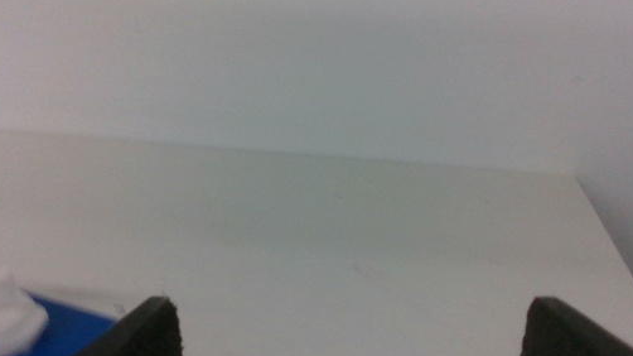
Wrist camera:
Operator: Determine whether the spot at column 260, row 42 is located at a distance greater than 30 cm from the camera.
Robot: yes
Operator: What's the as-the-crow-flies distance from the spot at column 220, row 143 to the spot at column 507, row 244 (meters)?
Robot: Somewhere around 0.342 m.
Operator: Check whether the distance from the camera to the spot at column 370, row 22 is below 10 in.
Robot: no
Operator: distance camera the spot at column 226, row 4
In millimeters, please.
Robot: Estimated at 593 mm.
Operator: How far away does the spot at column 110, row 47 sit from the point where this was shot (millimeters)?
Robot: Approximately 632 mm.
